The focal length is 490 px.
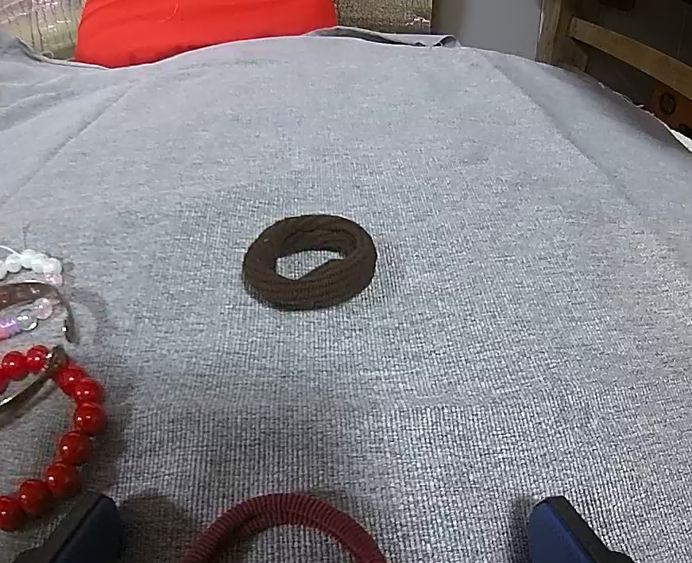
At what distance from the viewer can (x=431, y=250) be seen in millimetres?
186

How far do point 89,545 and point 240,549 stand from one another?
0.035m

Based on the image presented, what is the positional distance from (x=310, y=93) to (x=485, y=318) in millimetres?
241

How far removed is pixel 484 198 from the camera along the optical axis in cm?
21.7

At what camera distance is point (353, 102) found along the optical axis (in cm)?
31.8

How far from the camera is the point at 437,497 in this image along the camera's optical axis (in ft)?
0.356

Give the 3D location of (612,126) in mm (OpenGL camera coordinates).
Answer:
(205, 127, -325)

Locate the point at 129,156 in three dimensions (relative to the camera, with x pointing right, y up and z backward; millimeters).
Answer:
(-125, 77, -260)

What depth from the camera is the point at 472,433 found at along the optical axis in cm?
12.3

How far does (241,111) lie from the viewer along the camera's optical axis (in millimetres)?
307

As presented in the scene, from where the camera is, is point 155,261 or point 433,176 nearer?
point 155,261

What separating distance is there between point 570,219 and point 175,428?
0.607 ft

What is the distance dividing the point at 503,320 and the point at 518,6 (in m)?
0.940

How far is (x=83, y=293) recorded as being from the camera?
163 mm

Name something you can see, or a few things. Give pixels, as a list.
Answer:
- pale bead bracelet (25,266)
- brown hair tie (309,262)
- red bead bracelet (14,441)

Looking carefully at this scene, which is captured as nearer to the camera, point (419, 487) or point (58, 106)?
point (419, 487)

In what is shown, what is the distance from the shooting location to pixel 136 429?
4.76 inches

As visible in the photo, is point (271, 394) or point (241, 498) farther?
point (271, 394)
